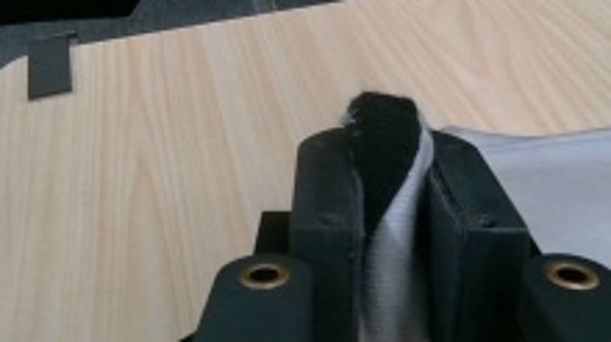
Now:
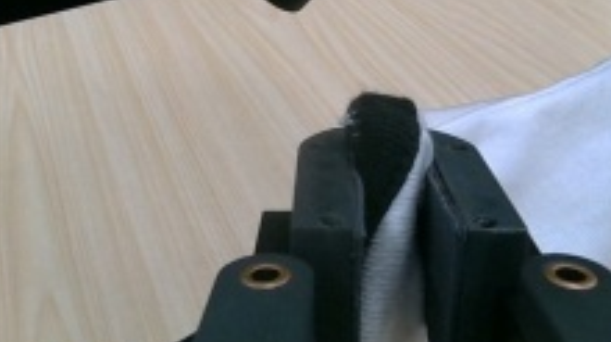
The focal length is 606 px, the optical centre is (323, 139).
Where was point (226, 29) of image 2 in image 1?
[415, 75]
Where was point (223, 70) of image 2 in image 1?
hidden
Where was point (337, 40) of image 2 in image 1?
[573, 114]
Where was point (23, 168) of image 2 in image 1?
[145, 272]
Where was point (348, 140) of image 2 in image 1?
on the gripper
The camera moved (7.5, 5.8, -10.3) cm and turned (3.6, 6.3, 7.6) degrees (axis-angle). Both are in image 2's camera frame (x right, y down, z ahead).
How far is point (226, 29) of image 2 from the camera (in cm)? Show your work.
Match in image 1: (415, 75)
Lens distortion: small
Without the rotation = (415, 75) rotated by (-3.6, -6.3, -7.6) degrees = (341, 107)
Shift in x = 341 − 226 = 115 px
Pixels from centre = 341 − 323 = 18 px
Depth = (focal length × move right − pixels from centre × move ahead) ÷ shift = (606 × 7.5 − 18 × (-10.3)) ÷ 115 = (4545 − (-185.4)) ÷ 115 = 4730.4 ÷ 115 = 41.1 cm
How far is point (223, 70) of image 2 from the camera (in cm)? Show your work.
Match in image 1: hidden, so can't triangulate
Estimated depth ≈ 37.6 cm
